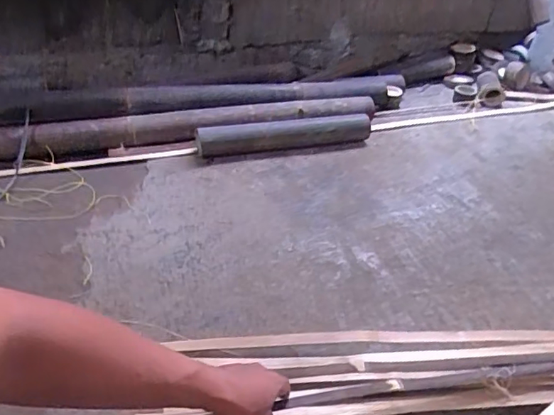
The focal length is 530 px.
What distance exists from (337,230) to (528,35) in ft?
4.337

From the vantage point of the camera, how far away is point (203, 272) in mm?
967

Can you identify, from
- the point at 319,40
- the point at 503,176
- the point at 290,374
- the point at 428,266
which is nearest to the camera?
the point at 290,374

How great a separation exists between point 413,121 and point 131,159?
2.654 feet

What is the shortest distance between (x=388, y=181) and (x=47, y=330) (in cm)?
98.7

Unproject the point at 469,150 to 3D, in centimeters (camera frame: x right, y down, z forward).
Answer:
(52.4, -15.6, 144.4)

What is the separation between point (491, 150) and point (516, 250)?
1.495ft

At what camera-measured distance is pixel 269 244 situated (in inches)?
40.69

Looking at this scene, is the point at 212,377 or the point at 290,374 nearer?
the point at 212,377

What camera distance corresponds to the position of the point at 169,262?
3.238 feet

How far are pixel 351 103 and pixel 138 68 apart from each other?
56.0 centimetres

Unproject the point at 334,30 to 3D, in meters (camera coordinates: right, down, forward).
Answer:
(0.175, -0.542, 1.627)

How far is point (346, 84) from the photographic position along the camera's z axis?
151.3 cm

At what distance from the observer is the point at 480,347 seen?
807 millimetres

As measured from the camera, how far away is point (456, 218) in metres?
1.168

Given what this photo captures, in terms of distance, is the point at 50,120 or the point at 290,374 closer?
the point at 290,374

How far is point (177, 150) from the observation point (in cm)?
130.4

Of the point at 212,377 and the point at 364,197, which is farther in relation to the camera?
the point at 364,197

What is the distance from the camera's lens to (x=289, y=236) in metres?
1.065

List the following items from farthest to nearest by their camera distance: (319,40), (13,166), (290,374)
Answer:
(319,40)
(13,166)
(290,374)

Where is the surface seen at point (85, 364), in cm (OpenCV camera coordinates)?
(-14.4, 11.9, 40.4)

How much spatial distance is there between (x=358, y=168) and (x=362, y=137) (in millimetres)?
130

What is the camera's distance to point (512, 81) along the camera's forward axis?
178.7 cm
